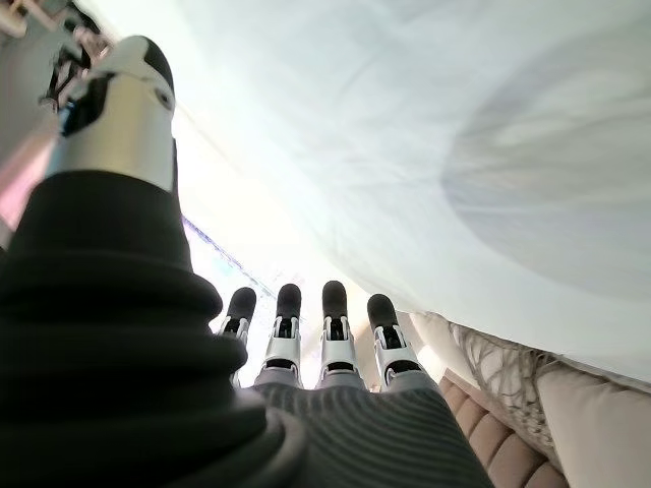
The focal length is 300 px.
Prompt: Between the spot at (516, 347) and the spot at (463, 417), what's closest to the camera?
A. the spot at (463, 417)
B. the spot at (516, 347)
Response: B

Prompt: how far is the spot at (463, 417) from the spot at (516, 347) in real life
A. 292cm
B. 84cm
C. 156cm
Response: B

